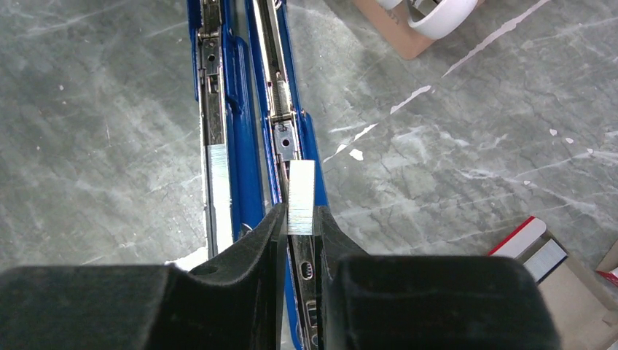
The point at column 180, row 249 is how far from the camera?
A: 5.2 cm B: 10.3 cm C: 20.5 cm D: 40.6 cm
C: 20.5 cm
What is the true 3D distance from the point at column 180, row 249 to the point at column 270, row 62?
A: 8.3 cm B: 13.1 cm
B: 13.1 cm
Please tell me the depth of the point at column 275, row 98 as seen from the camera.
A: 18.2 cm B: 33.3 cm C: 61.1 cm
A: 18.2 cm
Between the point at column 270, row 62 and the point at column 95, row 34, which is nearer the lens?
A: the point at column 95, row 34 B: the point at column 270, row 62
B: the point at column 270, row 62
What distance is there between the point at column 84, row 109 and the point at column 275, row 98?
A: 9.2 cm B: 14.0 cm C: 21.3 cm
B: 14.0 cm
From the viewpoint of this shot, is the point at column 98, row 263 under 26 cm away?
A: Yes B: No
A: Yes
